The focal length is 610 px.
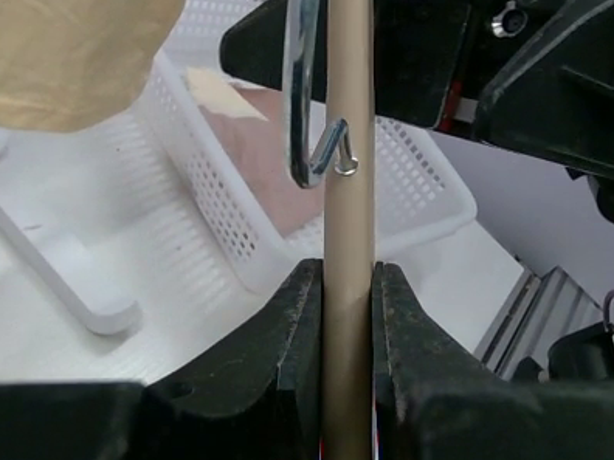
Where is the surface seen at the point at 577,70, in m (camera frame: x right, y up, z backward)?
(0.076, 0.045, -0.161)

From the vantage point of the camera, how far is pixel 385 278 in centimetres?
12.9

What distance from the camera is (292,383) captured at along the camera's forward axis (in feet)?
0.280

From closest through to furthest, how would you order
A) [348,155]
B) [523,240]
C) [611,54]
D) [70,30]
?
1. [348,155]
2. [611,54]
3. [70,30]
4. [523,240]

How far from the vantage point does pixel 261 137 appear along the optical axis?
627mm

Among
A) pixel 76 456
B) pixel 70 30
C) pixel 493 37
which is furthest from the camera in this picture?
pixel 70 30

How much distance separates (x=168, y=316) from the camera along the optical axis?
1.571 feet

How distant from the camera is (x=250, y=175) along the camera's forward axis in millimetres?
587

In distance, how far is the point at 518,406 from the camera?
0.108 ft

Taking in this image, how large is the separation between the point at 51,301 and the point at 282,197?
0.232m

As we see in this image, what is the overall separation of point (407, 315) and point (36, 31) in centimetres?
27.5

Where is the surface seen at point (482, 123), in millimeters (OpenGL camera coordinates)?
(42, 25, -140)

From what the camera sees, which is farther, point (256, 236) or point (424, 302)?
point (424, 302)

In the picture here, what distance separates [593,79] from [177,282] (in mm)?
393

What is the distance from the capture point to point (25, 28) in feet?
1.006

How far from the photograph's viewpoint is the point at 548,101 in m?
0.154

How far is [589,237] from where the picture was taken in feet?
2.482

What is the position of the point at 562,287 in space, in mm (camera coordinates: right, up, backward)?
(337, -76, -774)

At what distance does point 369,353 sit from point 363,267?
18mm

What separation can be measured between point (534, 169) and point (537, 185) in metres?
0.022

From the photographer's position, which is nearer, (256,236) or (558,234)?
(256,236)

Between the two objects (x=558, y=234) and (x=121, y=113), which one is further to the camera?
(x=558, y=234)

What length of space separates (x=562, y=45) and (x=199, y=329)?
1.270 feet
